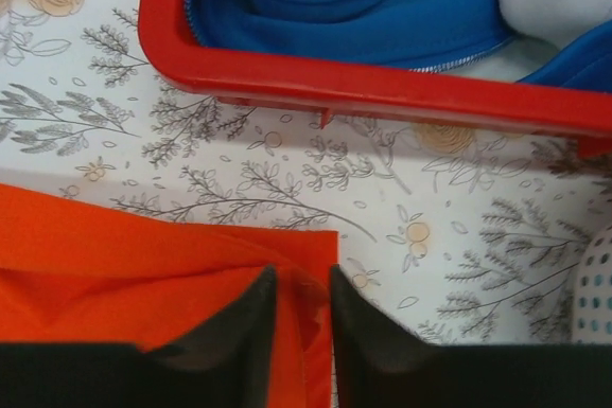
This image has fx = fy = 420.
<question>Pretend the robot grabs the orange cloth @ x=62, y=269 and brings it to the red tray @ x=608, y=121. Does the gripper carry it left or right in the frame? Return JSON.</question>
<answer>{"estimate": "right"}</answer>
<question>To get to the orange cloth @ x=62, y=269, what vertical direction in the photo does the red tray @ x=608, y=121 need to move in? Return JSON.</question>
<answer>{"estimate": "down"}</answer>
